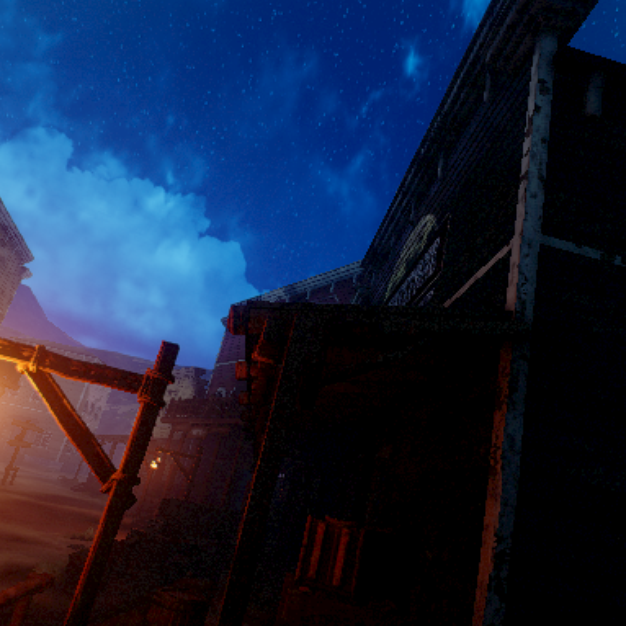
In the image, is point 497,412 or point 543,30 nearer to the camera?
point 497,412

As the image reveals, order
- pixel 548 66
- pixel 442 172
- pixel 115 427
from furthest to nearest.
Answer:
pixel 115 427, pixel 442 172, pixel 548 66

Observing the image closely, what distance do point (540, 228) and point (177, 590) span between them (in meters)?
6.13

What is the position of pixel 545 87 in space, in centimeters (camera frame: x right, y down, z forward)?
(243, -234, 530)

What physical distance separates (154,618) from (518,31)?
7.96 meters

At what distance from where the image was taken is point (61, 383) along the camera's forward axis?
2058 inches

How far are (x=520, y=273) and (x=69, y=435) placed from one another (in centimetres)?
403

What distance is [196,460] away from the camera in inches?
737

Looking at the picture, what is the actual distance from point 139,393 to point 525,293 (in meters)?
3.40

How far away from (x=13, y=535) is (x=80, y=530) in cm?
375

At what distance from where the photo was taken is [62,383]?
52255 millimetres

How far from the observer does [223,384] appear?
102 feet

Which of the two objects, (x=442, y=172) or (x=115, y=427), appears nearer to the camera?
(x=442, y=172)

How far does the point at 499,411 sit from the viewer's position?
14.0 ft

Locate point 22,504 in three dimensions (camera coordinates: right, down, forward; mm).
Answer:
(-11387, 7563, 21407)

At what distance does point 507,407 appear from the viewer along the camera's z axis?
4170 millimetres

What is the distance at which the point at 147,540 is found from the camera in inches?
527

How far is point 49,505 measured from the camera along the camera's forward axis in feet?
74.4

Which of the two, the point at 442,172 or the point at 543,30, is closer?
the point at 543,30

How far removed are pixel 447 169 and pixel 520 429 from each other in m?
5.63

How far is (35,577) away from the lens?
6405mm

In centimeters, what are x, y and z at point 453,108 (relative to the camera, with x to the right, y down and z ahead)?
(231, -331, 835)

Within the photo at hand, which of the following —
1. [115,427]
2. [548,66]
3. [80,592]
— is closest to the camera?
[80,592]
